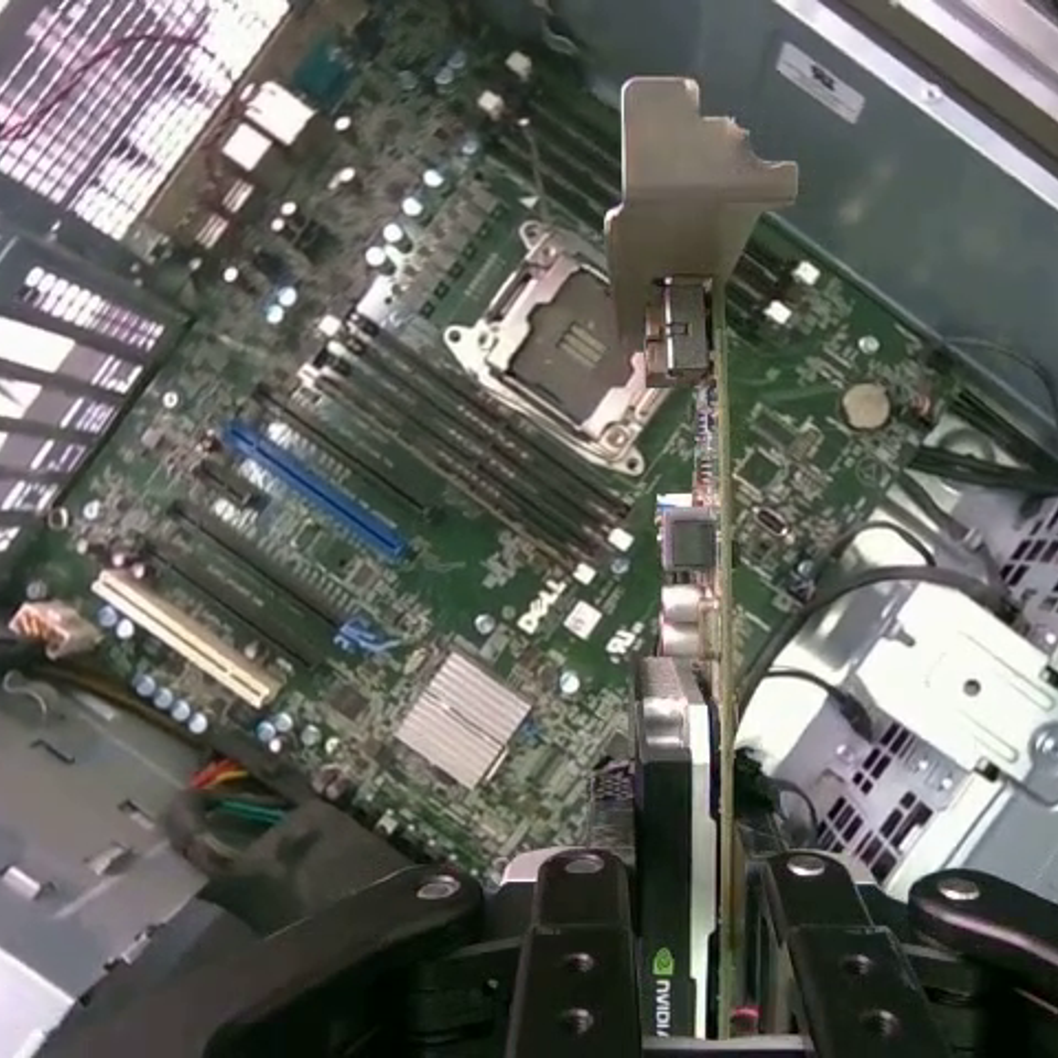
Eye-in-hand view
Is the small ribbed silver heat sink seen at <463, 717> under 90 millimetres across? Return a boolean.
true

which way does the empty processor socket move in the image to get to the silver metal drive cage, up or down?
down

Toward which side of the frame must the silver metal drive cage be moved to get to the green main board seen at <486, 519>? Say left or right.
left

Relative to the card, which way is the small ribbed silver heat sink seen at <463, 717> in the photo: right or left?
left

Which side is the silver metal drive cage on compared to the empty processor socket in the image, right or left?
right

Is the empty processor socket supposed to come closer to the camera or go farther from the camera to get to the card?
closer

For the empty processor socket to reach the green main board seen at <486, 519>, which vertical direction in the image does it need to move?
down

